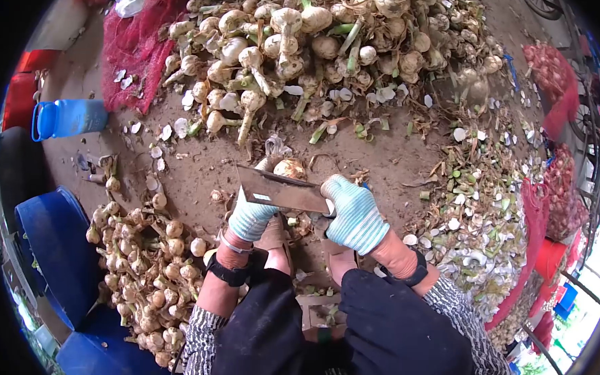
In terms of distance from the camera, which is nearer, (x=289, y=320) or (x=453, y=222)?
(x=289, y=320)

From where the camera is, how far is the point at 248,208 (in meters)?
0.271

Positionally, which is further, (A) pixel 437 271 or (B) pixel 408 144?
(B) pixel 408 144

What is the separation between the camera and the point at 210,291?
0.268 meters

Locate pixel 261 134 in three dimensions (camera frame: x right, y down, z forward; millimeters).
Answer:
(-85, -117, 448)

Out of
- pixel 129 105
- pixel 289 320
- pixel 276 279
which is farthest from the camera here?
pixel 129 105

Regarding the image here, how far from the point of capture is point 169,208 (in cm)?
48.3

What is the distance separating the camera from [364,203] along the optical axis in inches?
10.23

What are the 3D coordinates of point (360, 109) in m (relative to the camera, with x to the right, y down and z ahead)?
(0.136, -0.177, 0.438)

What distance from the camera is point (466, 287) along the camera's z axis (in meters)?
0.466

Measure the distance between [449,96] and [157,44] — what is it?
0.795m

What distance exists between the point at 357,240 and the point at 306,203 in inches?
3.30

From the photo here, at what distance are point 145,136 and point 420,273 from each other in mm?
668

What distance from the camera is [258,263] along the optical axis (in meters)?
0.340

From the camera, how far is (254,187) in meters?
0.218

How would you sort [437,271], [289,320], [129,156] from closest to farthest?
1. [289,320]
2. [437,271]
3. [129,156]

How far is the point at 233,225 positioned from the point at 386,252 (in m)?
0.215

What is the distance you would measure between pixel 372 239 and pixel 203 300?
0.883 feet

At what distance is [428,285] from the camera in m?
0.249

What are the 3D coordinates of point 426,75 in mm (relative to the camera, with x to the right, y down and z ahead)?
(315, -287, 402)

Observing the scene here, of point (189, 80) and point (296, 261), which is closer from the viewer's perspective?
point (189, 80)

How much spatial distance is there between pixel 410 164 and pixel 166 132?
2.029 feet

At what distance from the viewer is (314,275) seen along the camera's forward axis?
53.8cm
